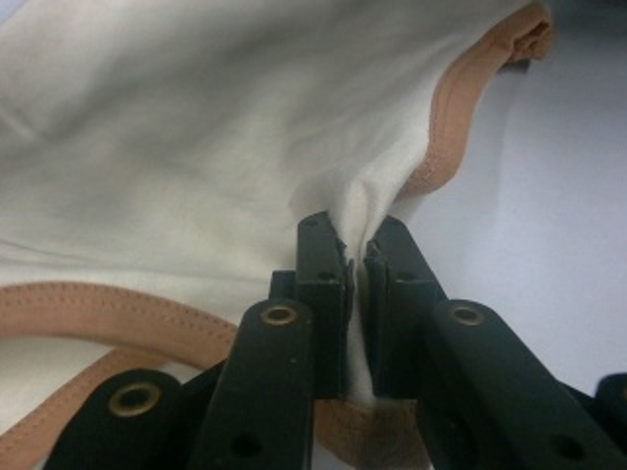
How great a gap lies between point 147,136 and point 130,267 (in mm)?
64

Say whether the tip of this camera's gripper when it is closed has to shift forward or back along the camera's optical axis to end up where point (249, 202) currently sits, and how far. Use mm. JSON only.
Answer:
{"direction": "forward", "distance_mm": 20}

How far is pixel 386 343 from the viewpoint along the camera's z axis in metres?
0.081

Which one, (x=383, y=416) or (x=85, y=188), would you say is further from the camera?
(x=85, y=188)

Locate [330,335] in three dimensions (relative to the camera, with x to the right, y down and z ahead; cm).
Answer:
(0.3, 1.9, 8.1)

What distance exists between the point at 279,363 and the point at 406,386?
32 mm

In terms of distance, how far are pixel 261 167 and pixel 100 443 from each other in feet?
0.341

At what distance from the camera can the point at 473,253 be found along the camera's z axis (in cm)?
12.8

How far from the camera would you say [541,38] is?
158 mm

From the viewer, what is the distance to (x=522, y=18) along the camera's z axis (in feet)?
0.472

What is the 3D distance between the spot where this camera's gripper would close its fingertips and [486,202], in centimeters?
5.5

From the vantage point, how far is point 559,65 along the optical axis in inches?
6.29

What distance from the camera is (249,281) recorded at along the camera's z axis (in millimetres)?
115

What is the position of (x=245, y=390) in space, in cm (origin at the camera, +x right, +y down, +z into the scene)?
(-0.9, 2.1, 5.7)

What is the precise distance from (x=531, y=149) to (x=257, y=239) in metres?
0.097

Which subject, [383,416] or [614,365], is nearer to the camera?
[383,416]

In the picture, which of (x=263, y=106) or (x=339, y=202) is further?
(x=263, y=106)

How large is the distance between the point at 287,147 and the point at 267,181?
0.57 inches

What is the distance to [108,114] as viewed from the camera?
0.562 feet

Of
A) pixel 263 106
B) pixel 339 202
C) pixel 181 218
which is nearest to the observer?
pixel 339 202

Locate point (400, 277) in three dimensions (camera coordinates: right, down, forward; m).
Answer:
(0.016, 0.008, 0.081)

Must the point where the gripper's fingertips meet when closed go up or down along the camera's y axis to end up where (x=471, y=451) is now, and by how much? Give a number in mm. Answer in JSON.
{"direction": "down", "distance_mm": 23}

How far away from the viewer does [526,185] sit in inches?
5.41

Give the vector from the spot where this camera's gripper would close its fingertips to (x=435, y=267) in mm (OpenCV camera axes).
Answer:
(28, 2, 14)

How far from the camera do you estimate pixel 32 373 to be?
0.104 metres

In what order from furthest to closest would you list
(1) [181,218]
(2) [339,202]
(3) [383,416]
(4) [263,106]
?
(4) [263,106], (1) [181,218], (2) [339,202], (3) [383,416]

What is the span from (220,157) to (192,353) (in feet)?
0.252
